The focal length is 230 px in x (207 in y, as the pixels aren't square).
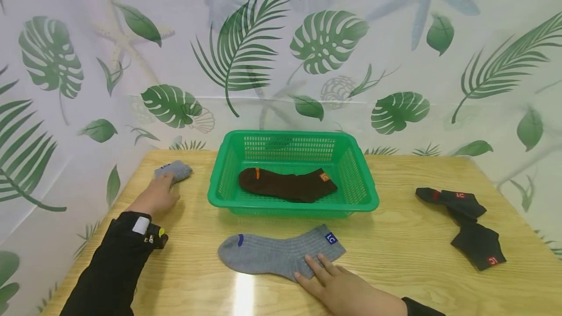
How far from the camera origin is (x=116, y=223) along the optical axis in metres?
0.369

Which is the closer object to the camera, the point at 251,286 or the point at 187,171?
the point at 251,286

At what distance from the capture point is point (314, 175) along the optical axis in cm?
61.9

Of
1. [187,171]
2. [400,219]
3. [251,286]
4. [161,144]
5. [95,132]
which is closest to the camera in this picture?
[251,286]

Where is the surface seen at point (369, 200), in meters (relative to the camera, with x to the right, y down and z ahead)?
(0.194, 0.095, 0.456)

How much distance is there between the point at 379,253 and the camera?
1.578 ft

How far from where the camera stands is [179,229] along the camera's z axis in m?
0.517

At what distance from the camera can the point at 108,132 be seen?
52.3 cm

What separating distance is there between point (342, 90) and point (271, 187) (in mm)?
322

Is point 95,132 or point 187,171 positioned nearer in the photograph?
point 95,132

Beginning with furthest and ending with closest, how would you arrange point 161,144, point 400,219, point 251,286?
point 161,144, point 400,219, point 251,286

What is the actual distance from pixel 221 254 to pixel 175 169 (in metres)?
0.275

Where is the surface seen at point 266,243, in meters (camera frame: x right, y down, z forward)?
(-0.015, 0.205, 0.488)

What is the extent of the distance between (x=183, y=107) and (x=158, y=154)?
0.684ft

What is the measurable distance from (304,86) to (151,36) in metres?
0.337

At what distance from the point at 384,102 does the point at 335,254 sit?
42.0 centimetres

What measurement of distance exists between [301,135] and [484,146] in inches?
21.03

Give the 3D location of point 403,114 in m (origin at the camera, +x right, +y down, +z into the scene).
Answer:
(0.344, -0.125, 0.600)

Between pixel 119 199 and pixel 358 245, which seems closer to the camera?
pixel 358 245

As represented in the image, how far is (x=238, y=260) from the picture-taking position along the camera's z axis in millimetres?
460

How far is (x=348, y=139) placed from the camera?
23.61 inches

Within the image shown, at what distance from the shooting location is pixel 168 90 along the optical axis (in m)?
0.554

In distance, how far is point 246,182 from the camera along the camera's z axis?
1.983 ft
